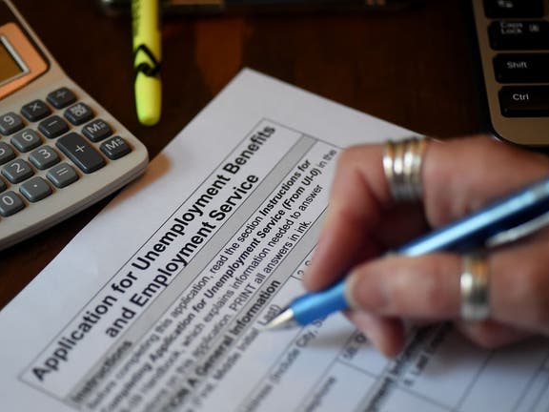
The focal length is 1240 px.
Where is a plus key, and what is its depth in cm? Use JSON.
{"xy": [80, 153], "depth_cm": 49.1}
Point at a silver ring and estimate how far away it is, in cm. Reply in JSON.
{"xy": [475, 288], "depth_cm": 39.2}
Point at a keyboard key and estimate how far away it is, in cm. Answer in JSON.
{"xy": [541, 68], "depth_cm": 50.3}
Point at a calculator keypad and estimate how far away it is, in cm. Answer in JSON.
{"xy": [20, 158], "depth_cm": 48.9}
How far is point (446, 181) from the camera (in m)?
0.42
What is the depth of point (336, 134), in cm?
51.3
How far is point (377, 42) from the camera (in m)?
0.55
